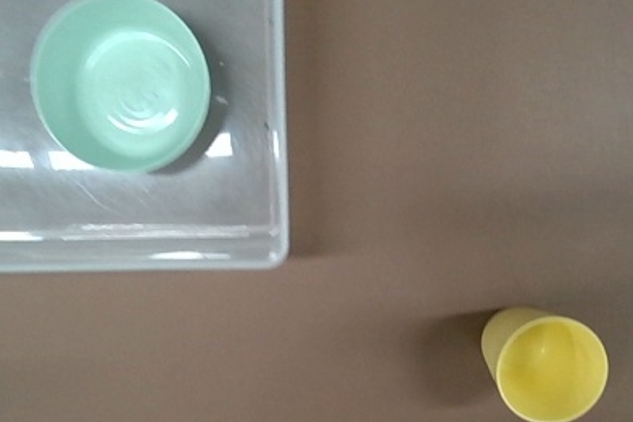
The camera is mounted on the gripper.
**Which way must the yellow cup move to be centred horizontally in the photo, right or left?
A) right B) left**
B) left

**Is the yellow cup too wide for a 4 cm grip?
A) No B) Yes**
B) Yes

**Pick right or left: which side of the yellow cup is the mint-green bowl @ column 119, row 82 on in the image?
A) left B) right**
A) left

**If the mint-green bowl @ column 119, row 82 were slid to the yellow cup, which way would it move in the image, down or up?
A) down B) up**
A) down

